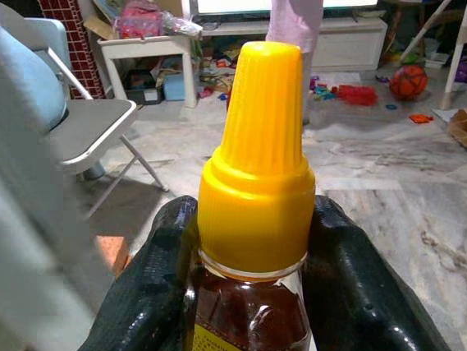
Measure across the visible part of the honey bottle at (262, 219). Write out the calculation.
Actual span ≈ 2.5 cm
Endpoints: (197, 216), (310, 222)
Span in the image = √((310 - 197)² + (222 - 216)²) = 113 px
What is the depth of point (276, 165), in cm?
6.4
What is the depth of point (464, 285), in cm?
91.2
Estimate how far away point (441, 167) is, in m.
1.303
